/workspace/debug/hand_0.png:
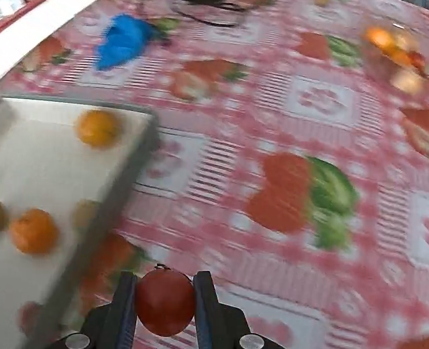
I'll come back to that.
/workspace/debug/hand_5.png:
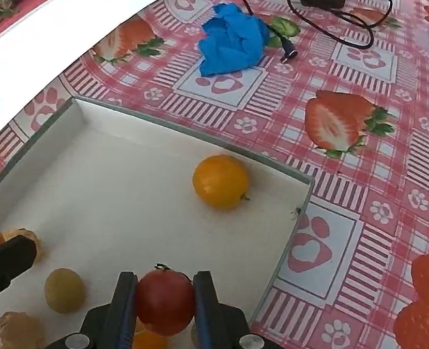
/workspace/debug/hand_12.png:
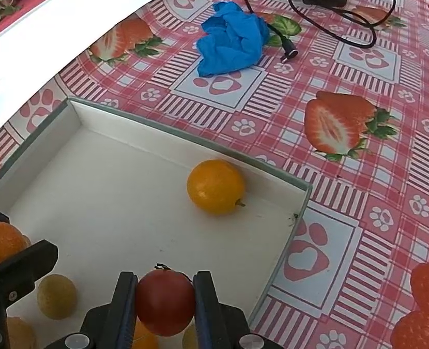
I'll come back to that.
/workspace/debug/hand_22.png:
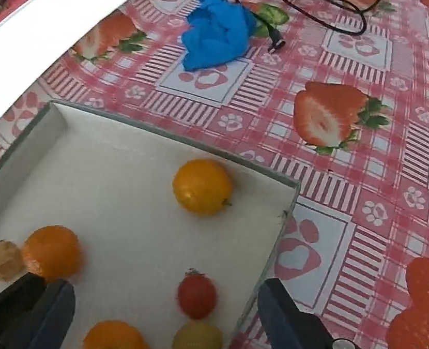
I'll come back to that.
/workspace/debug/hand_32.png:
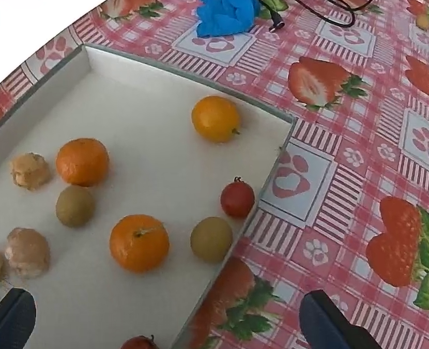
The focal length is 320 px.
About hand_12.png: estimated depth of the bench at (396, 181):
22 centimetres
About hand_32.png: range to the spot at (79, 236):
20 centimetres
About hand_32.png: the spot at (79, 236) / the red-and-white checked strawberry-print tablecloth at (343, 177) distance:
20 centimetres
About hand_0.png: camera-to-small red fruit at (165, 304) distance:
10 centimetres
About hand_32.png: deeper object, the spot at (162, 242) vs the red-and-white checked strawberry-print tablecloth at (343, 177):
the red-and-white checked strawberry-print tablecloth at (343, 177)
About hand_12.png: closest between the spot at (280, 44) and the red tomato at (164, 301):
the red tomato at (164, 301)
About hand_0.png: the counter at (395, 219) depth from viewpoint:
22 centimetres
